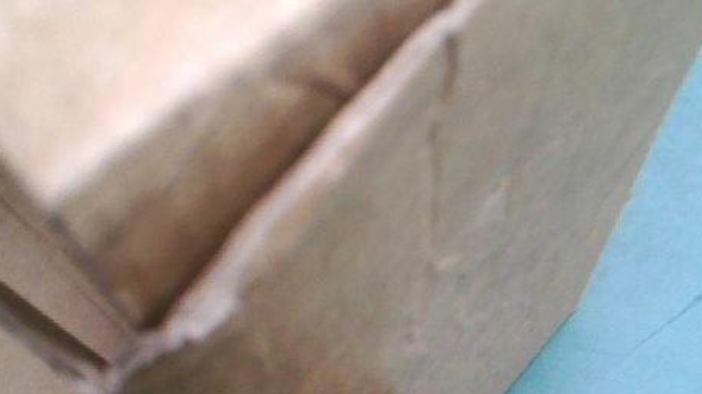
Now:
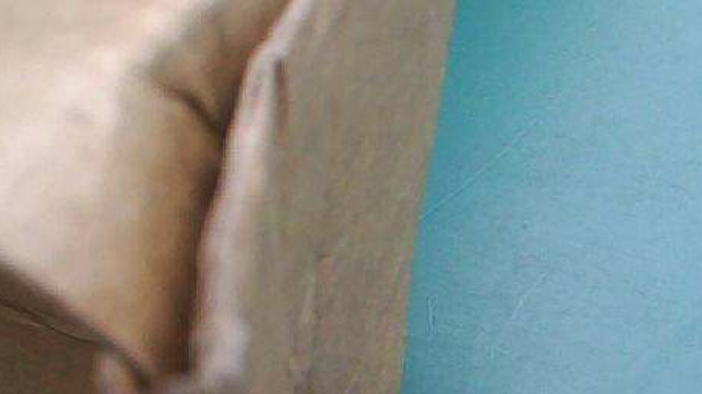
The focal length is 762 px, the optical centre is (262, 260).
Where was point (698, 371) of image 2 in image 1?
out of view
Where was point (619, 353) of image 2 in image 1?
out of view
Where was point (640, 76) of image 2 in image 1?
out of view
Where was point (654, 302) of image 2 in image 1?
out of view
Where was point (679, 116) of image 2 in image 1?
out of view
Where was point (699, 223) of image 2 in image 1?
out of view
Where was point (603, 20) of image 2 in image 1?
out of view
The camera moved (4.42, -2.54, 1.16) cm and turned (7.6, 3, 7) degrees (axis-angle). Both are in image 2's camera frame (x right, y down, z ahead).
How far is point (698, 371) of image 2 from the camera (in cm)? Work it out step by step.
Match in image 1: out of view, so can't triangulate
Estimated depth ~ 21.0 cm
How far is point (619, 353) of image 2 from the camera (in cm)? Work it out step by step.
Match in image 1: out of view, so can't triangulate
Estimated depth ~ 21.6 cm
